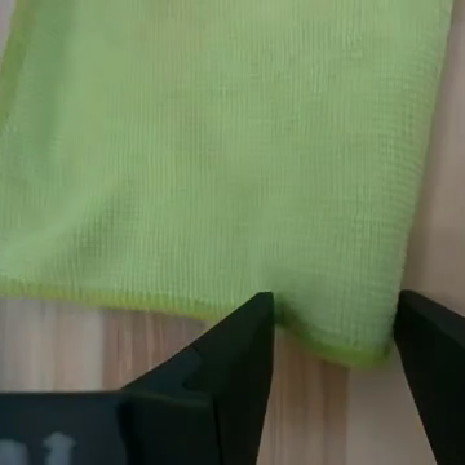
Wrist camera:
To line up with the gripper, the lime green towel at (196, 168) must be moved to the right in this image.
best vertical move in the frame to get closer to the lime green towel at (196, 168): up
